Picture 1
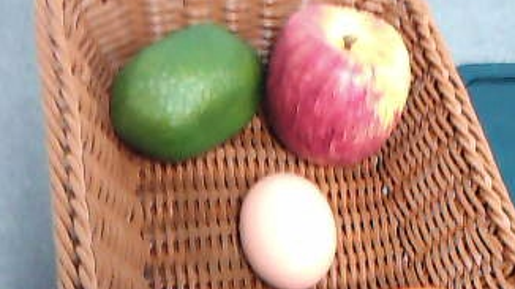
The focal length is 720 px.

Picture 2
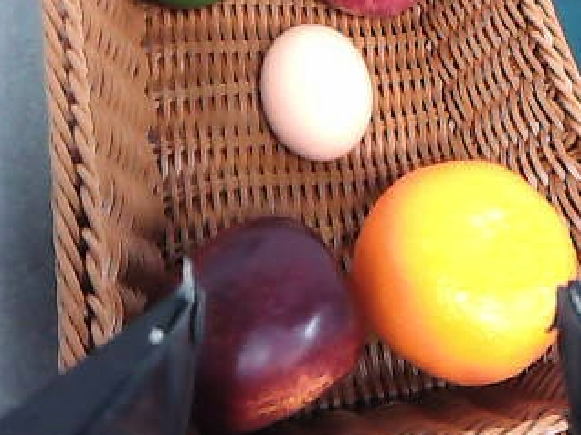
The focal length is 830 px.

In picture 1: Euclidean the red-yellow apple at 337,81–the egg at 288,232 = 2.9 in
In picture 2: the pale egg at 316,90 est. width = 1.7 in
